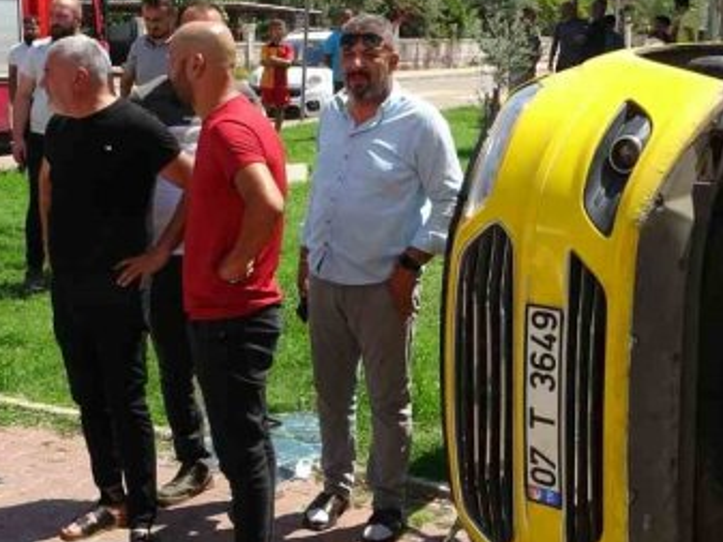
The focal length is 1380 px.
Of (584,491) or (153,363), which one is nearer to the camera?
(584,491)

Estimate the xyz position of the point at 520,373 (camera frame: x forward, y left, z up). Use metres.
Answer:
(3.89, -0.44, -0.29)

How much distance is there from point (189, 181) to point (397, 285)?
33.7 inches

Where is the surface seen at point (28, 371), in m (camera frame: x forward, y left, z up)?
(7.60, 1.85, -0.56)

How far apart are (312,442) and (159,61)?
3429 millimetres

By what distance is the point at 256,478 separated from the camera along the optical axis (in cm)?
465

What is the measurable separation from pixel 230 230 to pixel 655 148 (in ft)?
5.19

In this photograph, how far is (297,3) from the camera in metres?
47.8

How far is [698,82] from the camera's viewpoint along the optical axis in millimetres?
3801

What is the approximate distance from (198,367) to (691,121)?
1.95m

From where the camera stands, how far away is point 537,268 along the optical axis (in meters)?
3.80

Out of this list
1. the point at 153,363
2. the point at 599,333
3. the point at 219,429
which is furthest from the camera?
the point at 153,363

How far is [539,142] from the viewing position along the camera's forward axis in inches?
151

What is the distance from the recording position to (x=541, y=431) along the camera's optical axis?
3871 mm

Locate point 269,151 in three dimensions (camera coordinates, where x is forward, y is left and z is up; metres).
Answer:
(4.68, 0.31, 0.41)

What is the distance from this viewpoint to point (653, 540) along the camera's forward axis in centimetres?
381

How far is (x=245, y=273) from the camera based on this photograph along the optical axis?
458cm

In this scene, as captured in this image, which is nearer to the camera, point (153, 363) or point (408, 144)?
point (408, 144)

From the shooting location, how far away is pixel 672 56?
13.7ft

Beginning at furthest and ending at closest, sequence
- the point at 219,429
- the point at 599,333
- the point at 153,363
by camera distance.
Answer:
the point at 153,363 > the point at 219,429 > the point at 599,333

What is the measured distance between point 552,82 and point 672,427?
1043mm

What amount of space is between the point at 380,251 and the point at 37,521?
184 centimetres

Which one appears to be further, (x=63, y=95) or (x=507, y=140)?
(x=63, y=95)
